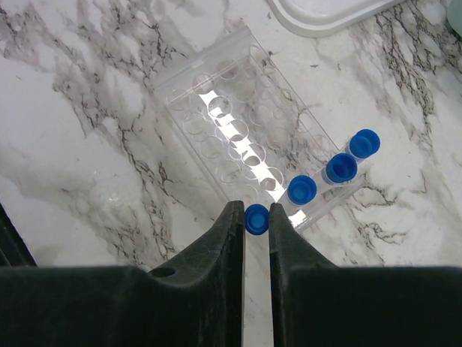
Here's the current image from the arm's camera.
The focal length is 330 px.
First claim: the white lid is nearer the camera than the blue cap seen at <301, 188>. Second claim: the blue cap seen at <301, 188> is nearer the camera than the white lid. Which is false, the first claim or the second claim? Format: JSON Answer: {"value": "the first claim"}
For someone standing in front of the camera and facing it, is the white lid to their right or left? Format: JSON Answer: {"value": "left"}
